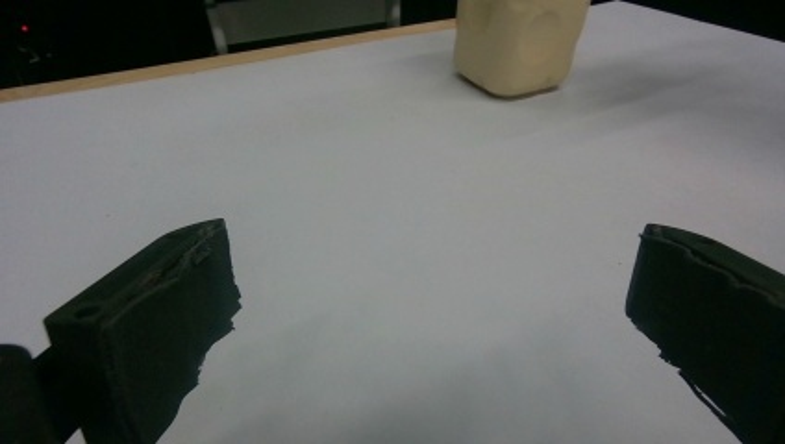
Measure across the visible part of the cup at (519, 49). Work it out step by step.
True size ≈ 9.8 cm
Edge pixels: (454, 49), (574, 49)
Apparent size = 574 − 454 = 120 px
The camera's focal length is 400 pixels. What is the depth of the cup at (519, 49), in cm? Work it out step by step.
Distance = focal length × true size ÷ apparent size = 400 × 9.8 ÷ 120 = 32.7 cm
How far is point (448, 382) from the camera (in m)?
0.153
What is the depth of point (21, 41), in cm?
146.0
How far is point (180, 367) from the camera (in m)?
0.071
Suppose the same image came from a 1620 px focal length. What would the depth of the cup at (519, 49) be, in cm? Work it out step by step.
Distance = focal length × true size ÷ apparent size = 1620 × 9.8 ÷ 120 = 132.3 cm
